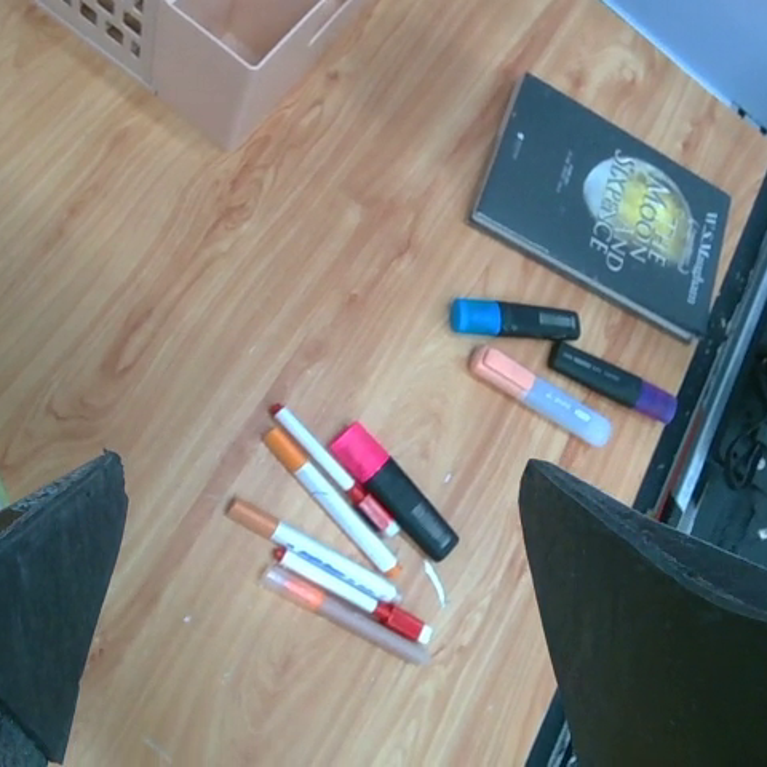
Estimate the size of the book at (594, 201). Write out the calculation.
Physical size ≈ 21.6 cm
Endpoints: (495, 145), (715, 271)
Size in pixels = √((715 − 495)² + (271 − 145)²) = 254 px
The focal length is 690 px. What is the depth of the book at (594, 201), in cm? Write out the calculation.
Depth = focal length × physical size ÷ size in pixels = 690 × 21.6 ÷ 254 = 58.7 cm
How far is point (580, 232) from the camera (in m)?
0.54
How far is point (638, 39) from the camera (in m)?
0.65
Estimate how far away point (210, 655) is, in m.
0.41
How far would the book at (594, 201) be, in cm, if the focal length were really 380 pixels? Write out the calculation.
Depth = focal length × physical size ÷ size in pixels = 380 × 21.6 ÷ 254 = 32.3 cm
